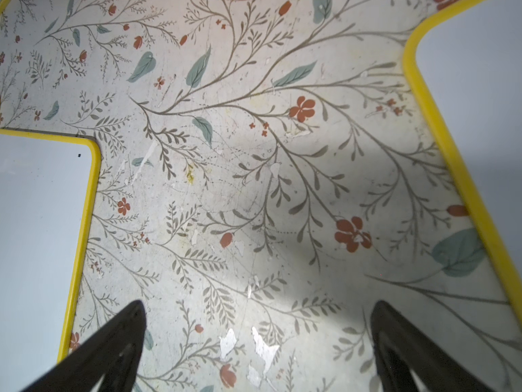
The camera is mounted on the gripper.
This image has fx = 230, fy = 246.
Input: My fingers vs the whiteboard located at (506, 67): how far apart, left to right?
Output: Roughly 11.8 centimetres to the right.
Input: 7 centimetres forward along the gripper axis — would that still leave it short of the whiteboard located at (506, 67)? Reply YES or NO.
Output: NO
